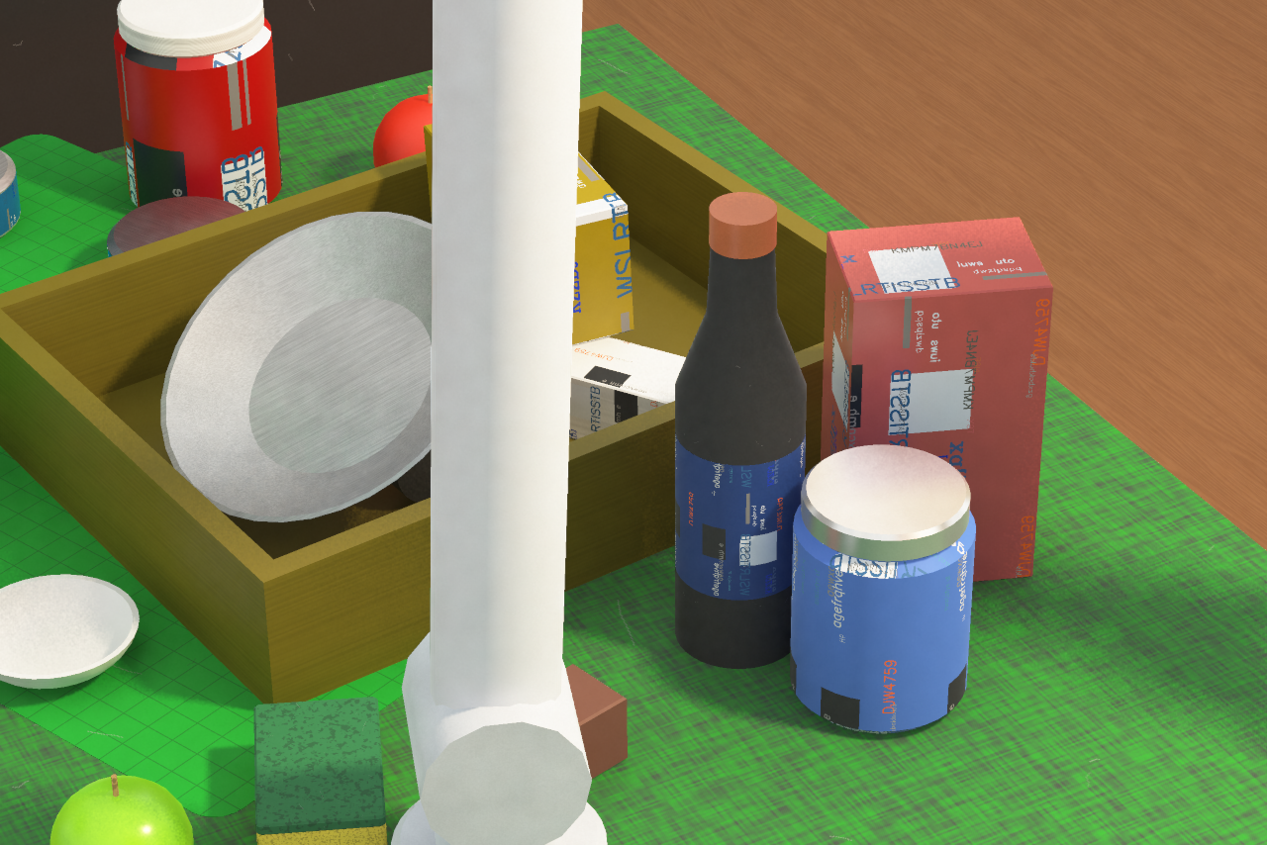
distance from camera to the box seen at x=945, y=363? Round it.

1.5 m

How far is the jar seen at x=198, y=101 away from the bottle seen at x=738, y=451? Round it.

0.5 m

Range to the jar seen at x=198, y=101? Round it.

1.9 m

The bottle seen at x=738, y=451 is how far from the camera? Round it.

1.5 m

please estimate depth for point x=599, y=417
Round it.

1.7 m

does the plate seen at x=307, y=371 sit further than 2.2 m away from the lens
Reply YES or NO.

NO

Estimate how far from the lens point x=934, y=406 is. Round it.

1.6 m

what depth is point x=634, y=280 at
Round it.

1.9 m

